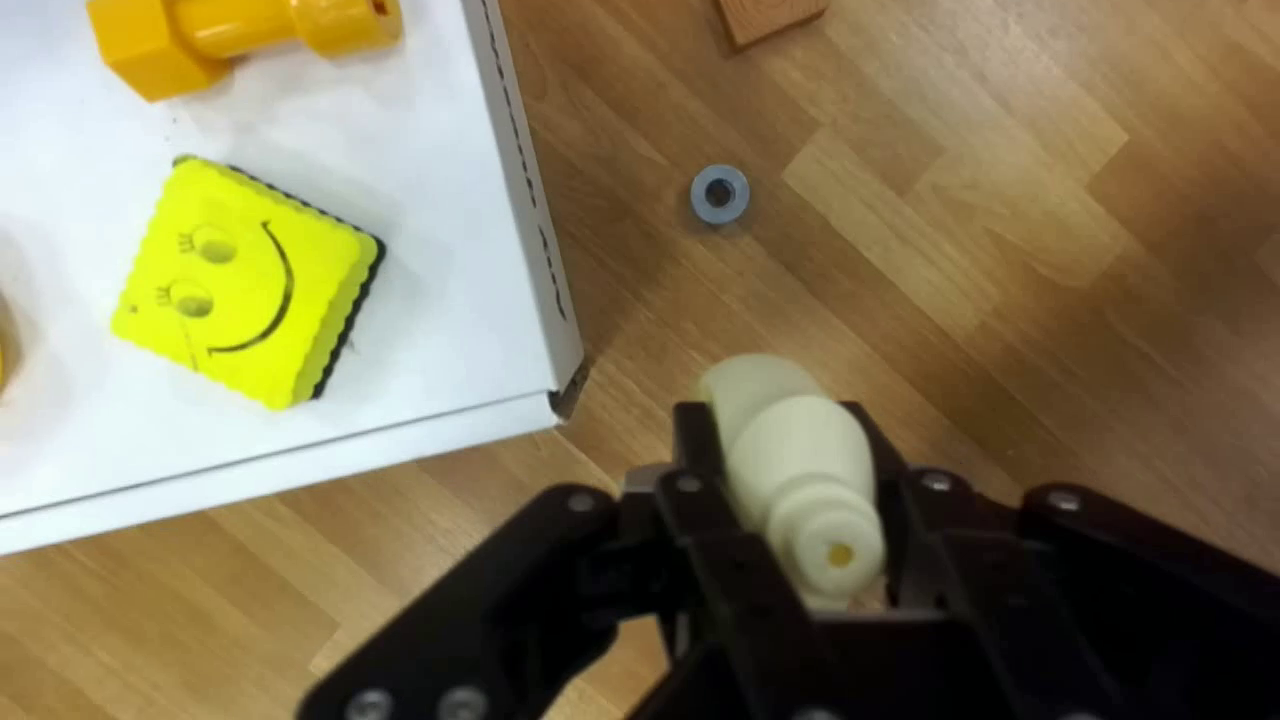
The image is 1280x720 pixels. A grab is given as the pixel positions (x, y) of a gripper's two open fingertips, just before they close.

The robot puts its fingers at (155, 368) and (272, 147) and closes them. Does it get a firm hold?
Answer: Yes

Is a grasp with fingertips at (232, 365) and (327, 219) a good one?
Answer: No

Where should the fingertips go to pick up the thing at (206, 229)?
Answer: [[135, 225], [385, 343]]

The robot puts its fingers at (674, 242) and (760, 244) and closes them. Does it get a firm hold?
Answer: No

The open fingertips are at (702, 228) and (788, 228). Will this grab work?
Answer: No

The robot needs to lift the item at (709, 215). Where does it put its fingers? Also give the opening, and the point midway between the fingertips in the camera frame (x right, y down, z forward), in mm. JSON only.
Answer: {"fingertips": [[677, 161], [757, 232]], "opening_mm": 45, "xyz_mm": [32, -69, 305]}

